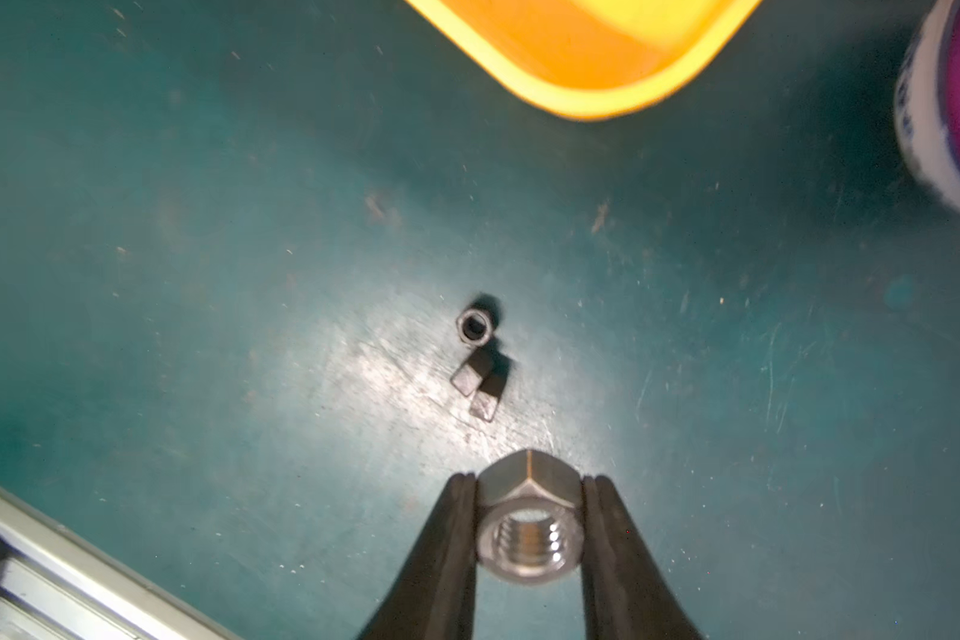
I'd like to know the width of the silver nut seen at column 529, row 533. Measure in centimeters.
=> 2.1 centimeters
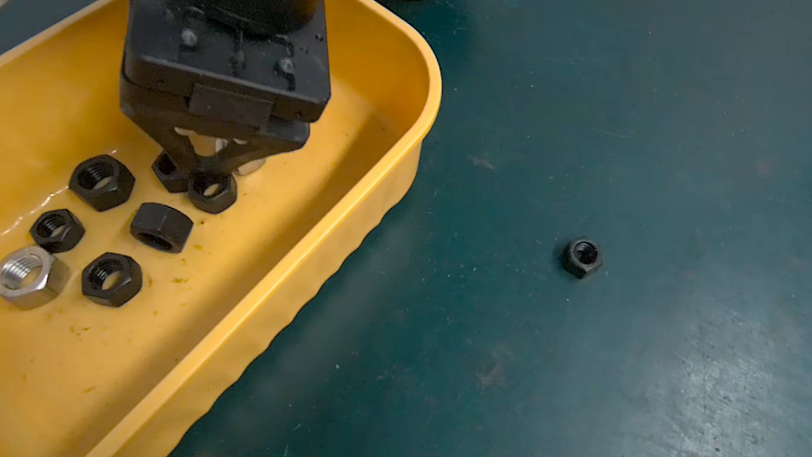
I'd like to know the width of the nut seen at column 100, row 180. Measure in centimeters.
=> 2.9 centimeters
